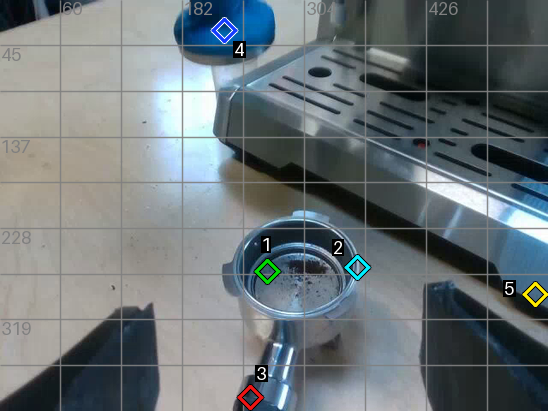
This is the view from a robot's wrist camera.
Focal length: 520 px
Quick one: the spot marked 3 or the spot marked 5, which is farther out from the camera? spot marked 5
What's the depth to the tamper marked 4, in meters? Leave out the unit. 0.252
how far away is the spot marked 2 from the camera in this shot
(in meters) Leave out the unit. 0.244
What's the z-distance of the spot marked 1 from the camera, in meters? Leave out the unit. 0.266
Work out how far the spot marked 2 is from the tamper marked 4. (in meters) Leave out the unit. 0.129
